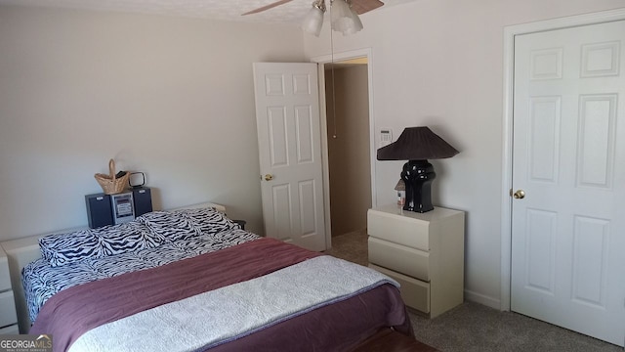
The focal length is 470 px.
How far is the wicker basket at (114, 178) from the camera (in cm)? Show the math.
Edges: (105, 194), (129, 171)
Real size ≈ 24.5 cm
Size in the image = sqrt((129 - 105)^2 + (194 - 171)^2) = 33 px
Depth = focal length * real size / size in the image = 470 * 24.5 / 33 = 348.9 cm
